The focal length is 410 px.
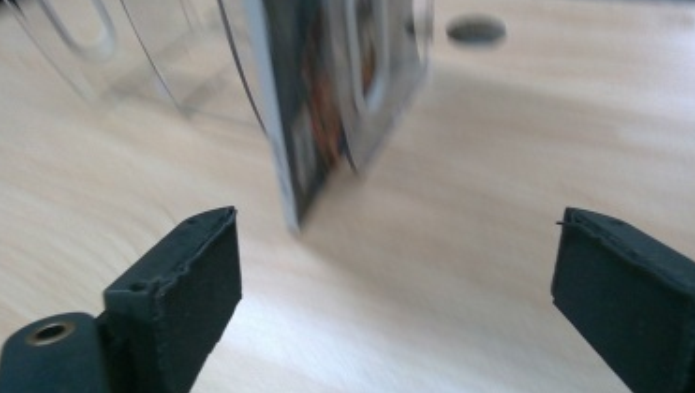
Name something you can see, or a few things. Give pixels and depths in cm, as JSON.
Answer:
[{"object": "book", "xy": [311, 98], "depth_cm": 18.6}]

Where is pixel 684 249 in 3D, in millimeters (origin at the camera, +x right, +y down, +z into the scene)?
(165, 26, 191)

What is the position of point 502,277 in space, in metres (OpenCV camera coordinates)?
(0.076, 0.040, 0.196)

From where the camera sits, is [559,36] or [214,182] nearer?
[214,182]

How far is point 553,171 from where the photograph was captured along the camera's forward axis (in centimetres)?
23.4

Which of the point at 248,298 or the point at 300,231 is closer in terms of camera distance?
the point at 248,298

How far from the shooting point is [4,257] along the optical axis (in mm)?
252

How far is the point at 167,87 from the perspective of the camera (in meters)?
0.35

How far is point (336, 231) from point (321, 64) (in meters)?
0.09

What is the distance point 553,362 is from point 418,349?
0.186 ft

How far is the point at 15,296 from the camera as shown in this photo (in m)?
0.23

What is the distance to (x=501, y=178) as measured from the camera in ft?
0.78

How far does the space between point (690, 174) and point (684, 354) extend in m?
0.21

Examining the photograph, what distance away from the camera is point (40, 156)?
31.5 cm

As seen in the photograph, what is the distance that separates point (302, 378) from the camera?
0.18 metres

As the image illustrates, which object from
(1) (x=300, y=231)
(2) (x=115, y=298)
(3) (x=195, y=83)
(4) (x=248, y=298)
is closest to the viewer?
(2) (x=115, y=298)

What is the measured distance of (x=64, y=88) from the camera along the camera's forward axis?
375 millimetres

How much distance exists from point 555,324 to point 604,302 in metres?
0.12
